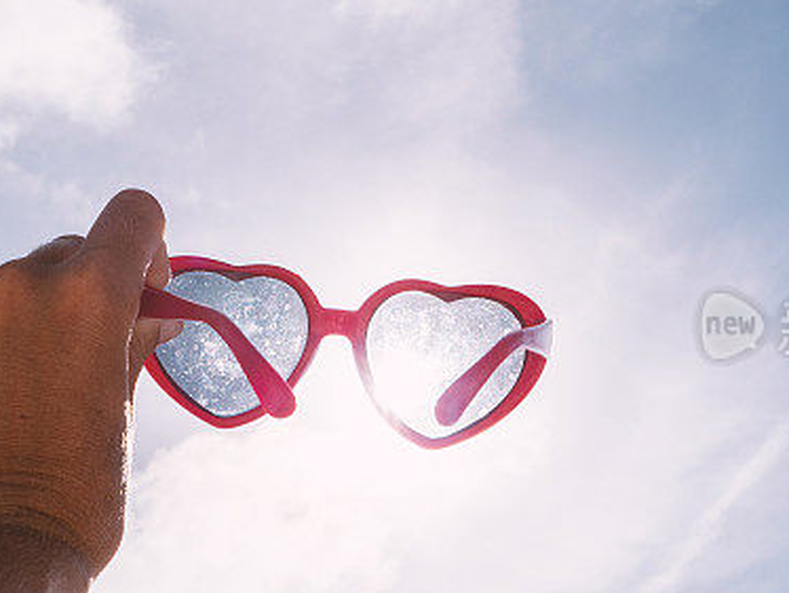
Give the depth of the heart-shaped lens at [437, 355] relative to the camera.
Looks like 448 millimeters.

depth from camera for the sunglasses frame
Somewhere near 451 millimeters.

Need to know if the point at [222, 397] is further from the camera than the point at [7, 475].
yes

